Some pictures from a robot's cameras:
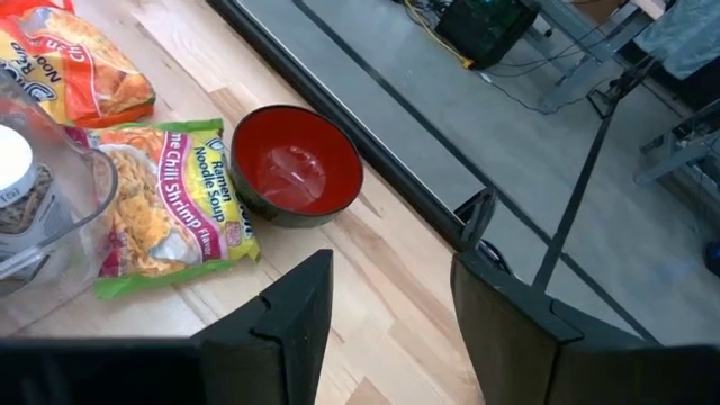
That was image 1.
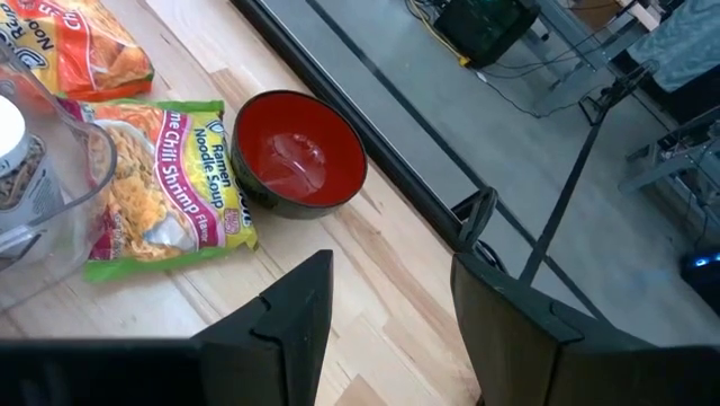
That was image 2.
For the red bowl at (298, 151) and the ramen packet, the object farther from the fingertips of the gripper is the red bowl.
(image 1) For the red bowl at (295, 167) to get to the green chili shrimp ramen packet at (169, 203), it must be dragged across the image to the left.
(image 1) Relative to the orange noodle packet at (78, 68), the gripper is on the right.
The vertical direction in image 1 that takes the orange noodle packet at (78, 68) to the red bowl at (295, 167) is down.
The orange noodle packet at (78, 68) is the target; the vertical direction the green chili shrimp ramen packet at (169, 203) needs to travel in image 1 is up.
